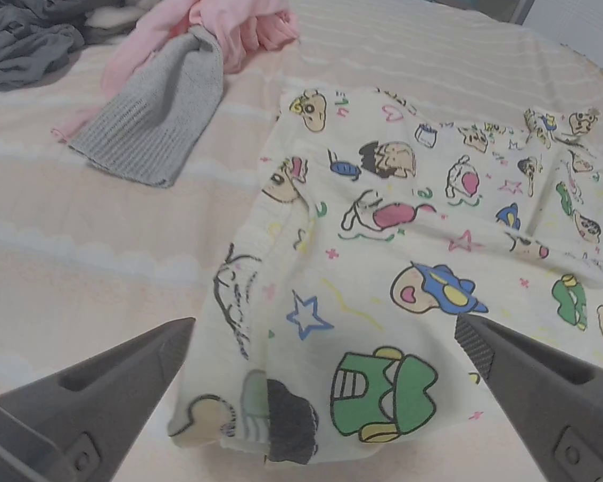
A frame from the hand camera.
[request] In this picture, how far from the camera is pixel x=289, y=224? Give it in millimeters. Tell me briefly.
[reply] Pixel x=289, y=224 appears at a camera distance of 156 millimeters.
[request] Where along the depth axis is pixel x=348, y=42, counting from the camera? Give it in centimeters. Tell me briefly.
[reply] The range from the camera to pixel x=348, y=42 is 37.1 centimeters.
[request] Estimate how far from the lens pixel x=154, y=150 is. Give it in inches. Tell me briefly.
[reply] In this image, the depth of pixel x=154, y=150 is roughly 7.5 inches.
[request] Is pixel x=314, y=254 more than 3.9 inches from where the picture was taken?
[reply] Yes.
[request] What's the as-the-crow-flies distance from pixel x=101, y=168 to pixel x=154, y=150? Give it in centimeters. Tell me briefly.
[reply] The segment joining pixel x=101, y=168 and pixel x=154, y=150 has a length of 4.2 centimeters.
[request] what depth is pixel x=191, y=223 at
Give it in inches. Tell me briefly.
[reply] Pixel x=191, y=223 appears at a camera distance of 6.6 inches.
